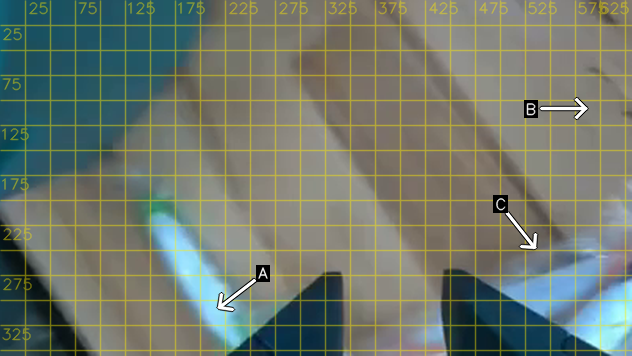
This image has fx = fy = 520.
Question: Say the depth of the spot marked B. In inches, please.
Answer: It's roughly 5.0 in from the lens.

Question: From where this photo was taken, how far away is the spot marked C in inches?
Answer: I'd say 5.5 in.

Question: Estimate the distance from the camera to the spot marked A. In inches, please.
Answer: Roughly 7.6 in from the viewpoint.

